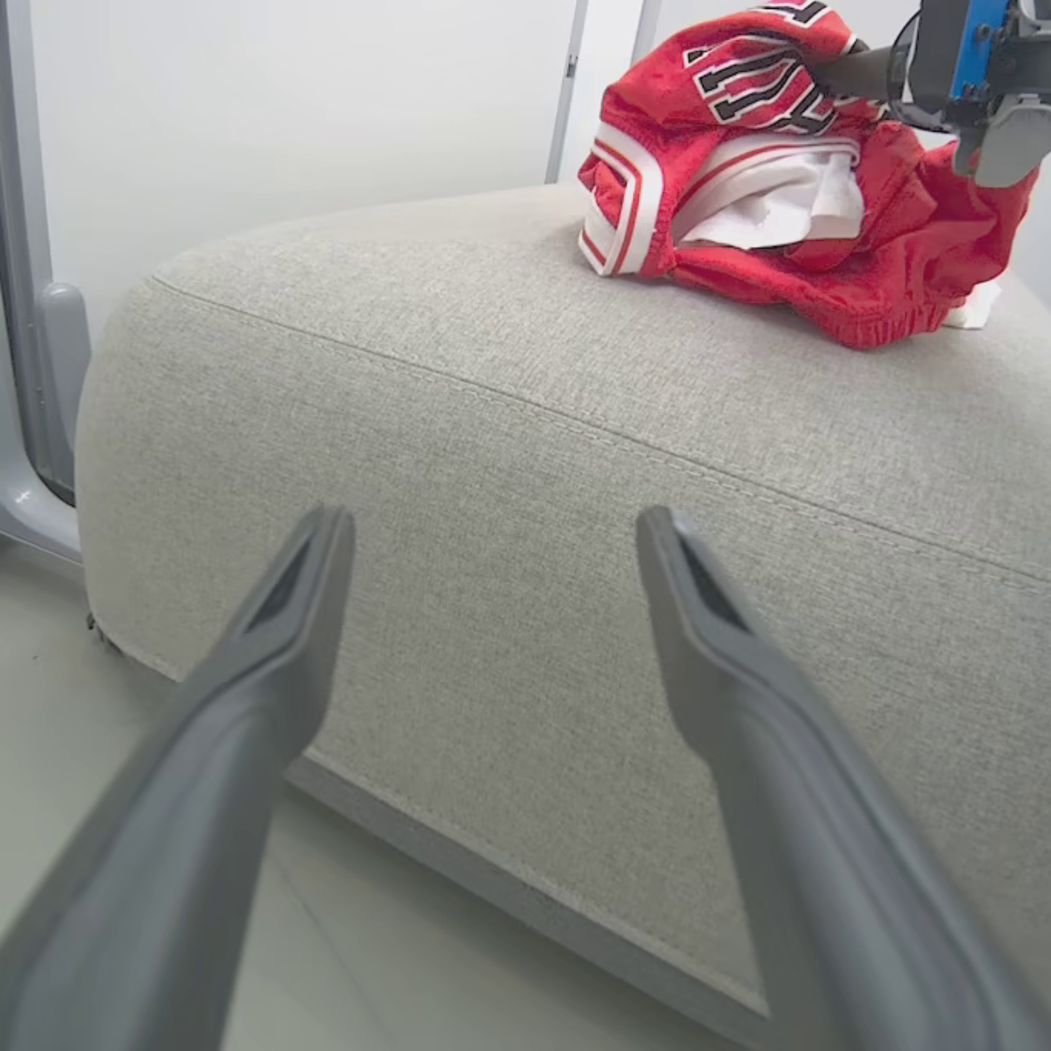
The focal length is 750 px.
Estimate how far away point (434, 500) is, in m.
0.306
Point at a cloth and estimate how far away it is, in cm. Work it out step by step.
Position in the image: (722, 116)
Endpoints: (603, 106), (1016, 227)
Apparent size = √((1016 − 603)² + (227 − 106)²) = 430 px
Actual size ≈ 20.0 cm
Depth = focal length × actual size / apparent size = 750 × 20.0 / 430 = 34.9 cm
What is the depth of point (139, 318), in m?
0.381
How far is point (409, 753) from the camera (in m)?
0.359
